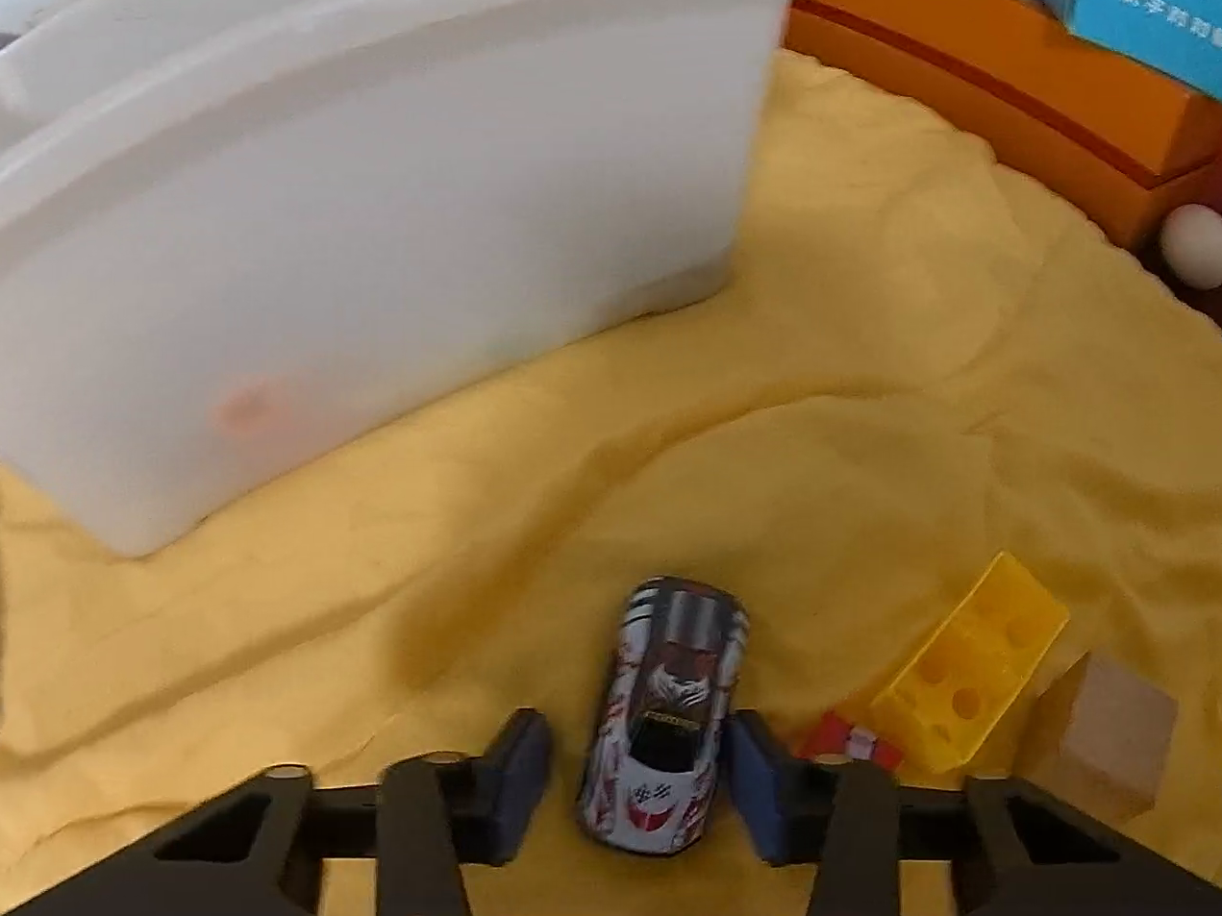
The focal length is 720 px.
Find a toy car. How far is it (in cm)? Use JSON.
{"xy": [649, 773], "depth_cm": 14.1}
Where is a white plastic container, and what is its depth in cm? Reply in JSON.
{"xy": [383, 144], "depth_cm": 13.0}
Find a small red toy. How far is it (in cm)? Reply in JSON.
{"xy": [836, 733], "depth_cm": 14.5}
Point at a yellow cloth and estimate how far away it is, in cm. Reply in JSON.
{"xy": [933, 374], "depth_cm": 21.0}
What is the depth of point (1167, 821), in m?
0.14
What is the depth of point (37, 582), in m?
0.18
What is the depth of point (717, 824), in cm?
15.2
